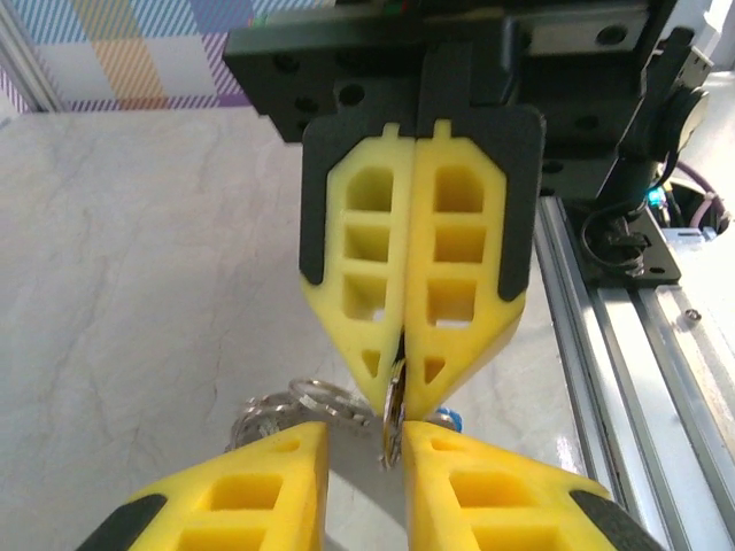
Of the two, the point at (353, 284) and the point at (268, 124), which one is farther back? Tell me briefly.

The point at (268, 124), it's more distant.

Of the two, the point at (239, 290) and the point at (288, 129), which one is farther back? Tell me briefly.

The point at (239, 290), it's more distant.

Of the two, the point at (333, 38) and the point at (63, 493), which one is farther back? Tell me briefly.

The point at (63, 493), it's more distant.

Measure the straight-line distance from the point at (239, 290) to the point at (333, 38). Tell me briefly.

roughly 29.9 cm

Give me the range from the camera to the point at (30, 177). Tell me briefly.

Looks like 54.2 cm.

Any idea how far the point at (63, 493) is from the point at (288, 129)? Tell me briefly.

About 27.1 cm.

